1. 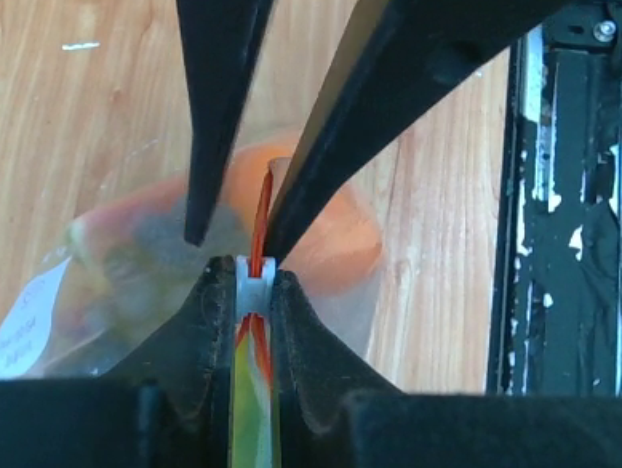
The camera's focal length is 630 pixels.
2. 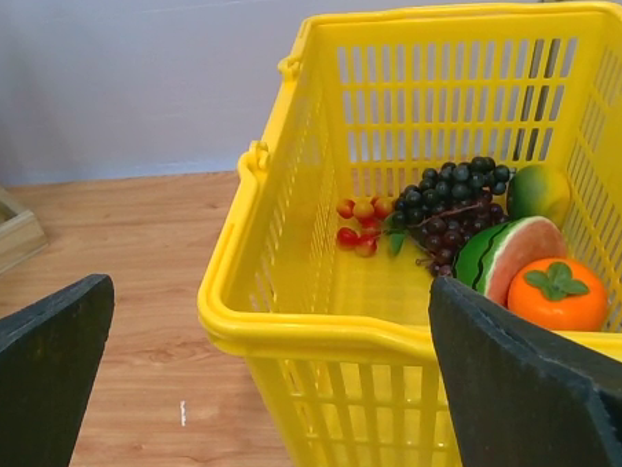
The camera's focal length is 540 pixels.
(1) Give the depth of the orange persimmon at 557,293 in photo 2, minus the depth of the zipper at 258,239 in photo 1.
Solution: 12.3 in
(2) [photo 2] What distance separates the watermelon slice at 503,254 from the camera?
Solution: 19.6 in
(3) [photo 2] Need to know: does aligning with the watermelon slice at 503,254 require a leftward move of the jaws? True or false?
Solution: false
